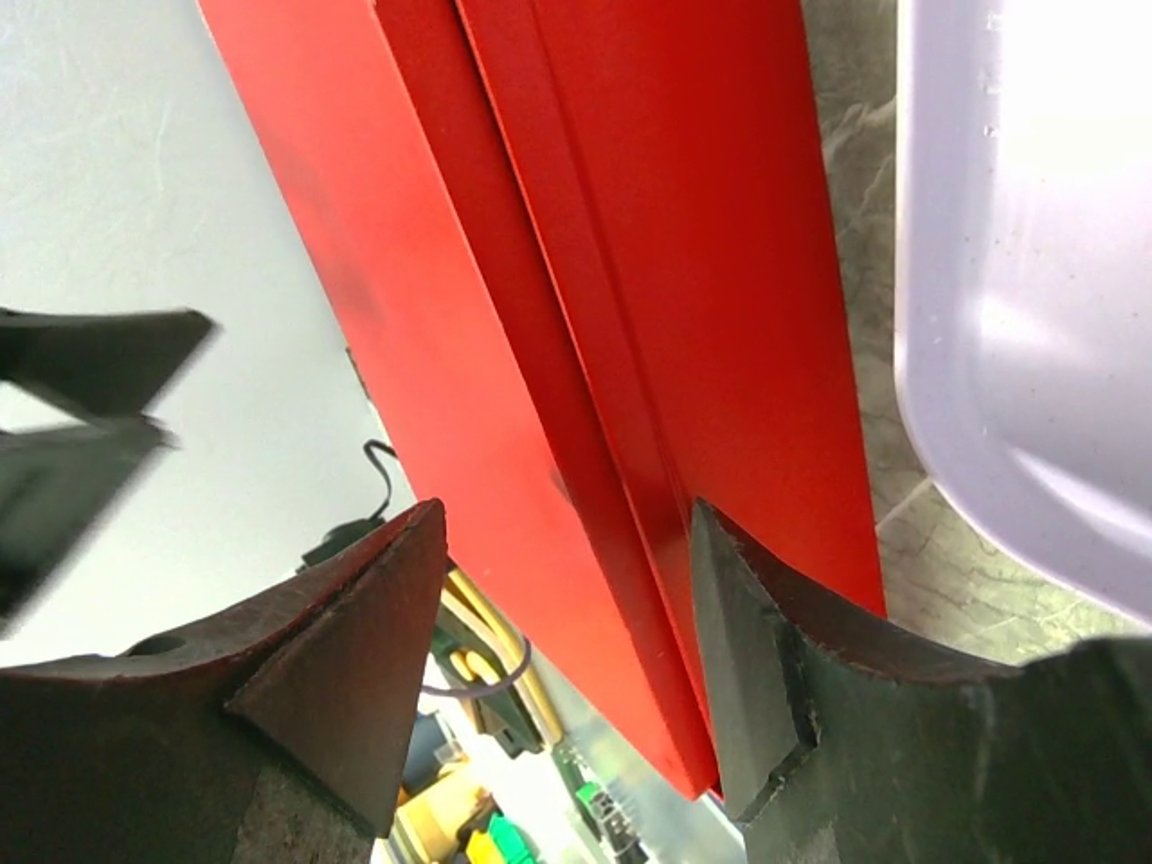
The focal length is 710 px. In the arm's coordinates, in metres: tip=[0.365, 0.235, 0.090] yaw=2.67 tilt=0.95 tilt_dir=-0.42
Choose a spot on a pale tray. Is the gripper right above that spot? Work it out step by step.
Pale tray: pixel (1028, 269)
Going straight down, the gripper lands at: (564, 516)
Error right in the image ≈ 0.034 m
Error up in the image ≈ 0.053 m
Image right, in the arm's axes = (cos(yaw), sin(yaw)) = (cos(2.67), sin(2.67)) = (-0.891, 0.454)
Image up, in the arm's axes = (-sin(yaw), cos(yaw)) = (-0.454, -0.891)
Move = error right · image right + error up · image up = 0.034 · (-0.891, 0.454) + 0.053 · (-0.454, -0.891) = (-0.054, -0.032) m
New position = tip + move = (0.365, 0.235) + (-0.054, -0.032) = (0.311, 0.203) m
Distance to move = √((-0.054)² + (-0.032)²) = 0.063 m
Lined up (within 0.02 m)? 0.063 ≥ 0.02, so no
